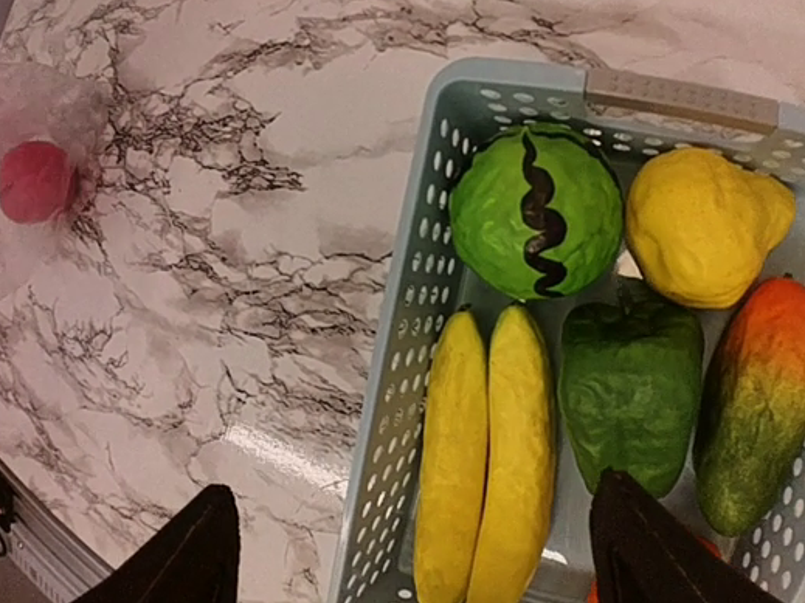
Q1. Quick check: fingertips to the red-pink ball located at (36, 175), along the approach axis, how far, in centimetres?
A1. Approximately 27.9 cm.

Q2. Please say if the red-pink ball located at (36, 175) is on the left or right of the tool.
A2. Left, as far as I can tell.

